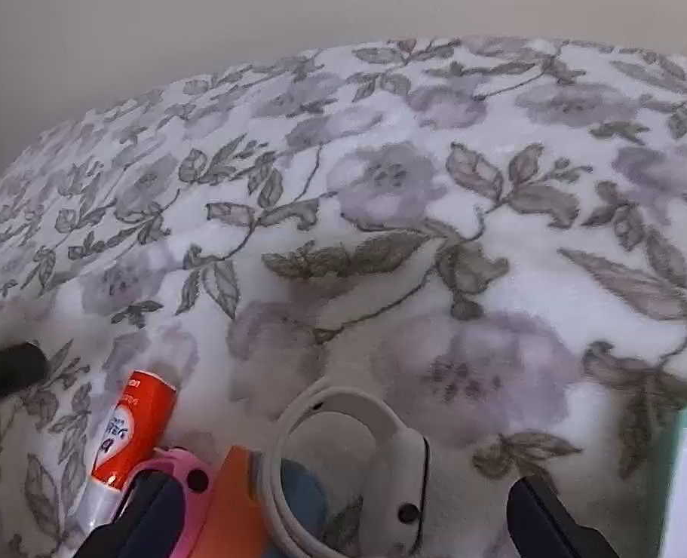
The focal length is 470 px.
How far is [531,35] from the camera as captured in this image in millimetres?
319

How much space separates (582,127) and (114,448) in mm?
285

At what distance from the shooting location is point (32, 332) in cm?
27.2

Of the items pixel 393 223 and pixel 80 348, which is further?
pixel 80 348

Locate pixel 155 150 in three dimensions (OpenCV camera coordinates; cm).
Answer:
(-16.5, -11.9, 38.2)

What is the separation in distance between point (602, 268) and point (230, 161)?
0.814 ft

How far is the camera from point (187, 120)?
399 mm

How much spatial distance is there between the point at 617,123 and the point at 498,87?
84mm

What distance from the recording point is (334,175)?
0.261 metres

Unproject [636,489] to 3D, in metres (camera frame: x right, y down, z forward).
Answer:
(0.094, 0.063, 0.115)

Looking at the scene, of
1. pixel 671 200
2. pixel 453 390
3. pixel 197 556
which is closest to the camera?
pixel 197 556

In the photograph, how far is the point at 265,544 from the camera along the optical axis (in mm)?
125

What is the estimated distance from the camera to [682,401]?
0.126 meters

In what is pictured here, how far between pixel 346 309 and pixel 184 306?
9.1 centimetres

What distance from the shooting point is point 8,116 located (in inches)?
28.45

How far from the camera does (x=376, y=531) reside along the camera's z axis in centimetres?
11.4

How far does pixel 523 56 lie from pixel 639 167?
14.7 cm

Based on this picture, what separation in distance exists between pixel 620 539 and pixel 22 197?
646 mm

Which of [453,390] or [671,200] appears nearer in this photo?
[453,390]

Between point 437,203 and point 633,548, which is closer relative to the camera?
point 633,548

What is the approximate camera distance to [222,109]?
15.15 inches

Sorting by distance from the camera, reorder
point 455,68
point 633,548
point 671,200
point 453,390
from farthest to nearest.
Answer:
point 455,68, point 671,200, point 453,390, point 633,548

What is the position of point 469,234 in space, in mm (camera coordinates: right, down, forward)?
(56, -21, 202)
